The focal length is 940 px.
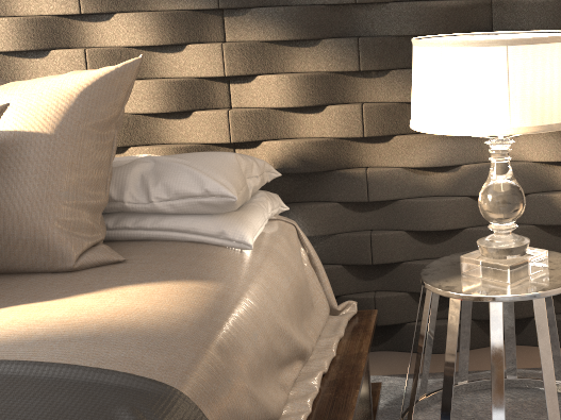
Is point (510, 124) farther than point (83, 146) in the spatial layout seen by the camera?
No

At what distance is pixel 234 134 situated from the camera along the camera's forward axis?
289cm

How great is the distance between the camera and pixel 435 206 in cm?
283

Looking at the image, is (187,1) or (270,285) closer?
(270,285)

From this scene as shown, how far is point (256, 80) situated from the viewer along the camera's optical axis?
9.40 ft

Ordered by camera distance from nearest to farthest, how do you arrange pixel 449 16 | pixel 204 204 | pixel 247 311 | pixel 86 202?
1. pixel 247 311
2. pixel 86 202
3. pixel 204 204
4. pixel 449 16

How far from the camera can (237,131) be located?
288 centimetres

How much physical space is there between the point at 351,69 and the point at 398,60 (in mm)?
142

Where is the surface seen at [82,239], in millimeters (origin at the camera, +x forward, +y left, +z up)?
(2301, 443, -66)

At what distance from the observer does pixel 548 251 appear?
2598mm

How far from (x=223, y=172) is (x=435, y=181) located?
27.2 inches

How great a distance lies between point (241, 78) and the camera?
2885 millimetres

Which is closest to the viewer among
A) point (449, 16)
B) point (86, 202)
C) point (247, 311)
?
point (247, 311)

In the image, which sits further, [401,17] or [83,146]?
[401,17]

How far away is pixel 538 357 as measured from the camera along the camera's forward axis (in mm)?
2976

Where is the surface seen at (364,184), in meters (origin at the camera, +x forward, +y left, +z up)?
(2.85, -0.25, 0.08)

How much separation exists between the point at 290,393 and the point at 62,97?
89 cm

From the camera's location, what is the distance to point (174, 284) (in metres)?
2.17

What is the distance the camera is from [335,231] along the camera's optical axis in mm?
2918

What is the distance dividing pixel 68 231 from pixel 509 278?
1058mm

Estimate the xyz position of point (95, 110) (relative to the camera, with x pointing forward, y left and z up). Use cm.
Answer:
(238, 43, 24)

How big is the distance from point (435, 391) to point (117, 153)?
1204 millimetres

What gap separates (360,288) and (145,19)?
3.39 ft
